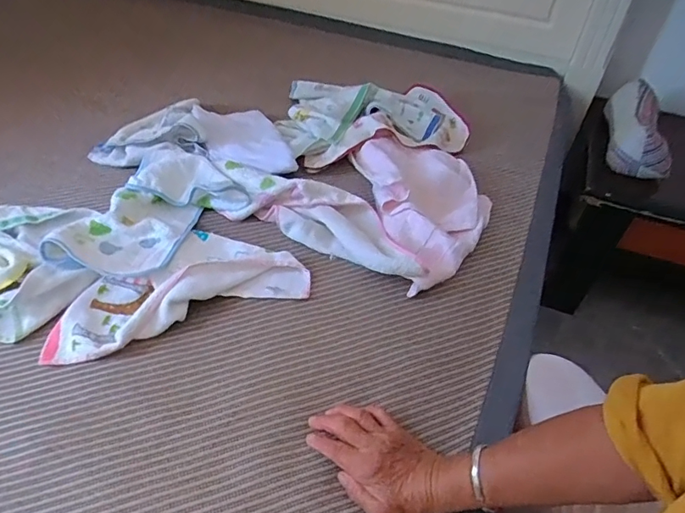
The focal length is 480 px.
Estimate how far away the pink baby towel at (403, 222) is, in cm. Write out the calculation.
Endpoints: (281, 193), (451, 277)
Real span ~ 31.9 cm
Span in pixels = sqrt((451 - 281)**2 + (277 - 193)**2) = 190 px
Distance = focal length * real span / span in pixels = 480 * 31.9 / 190 = 80.6 cm
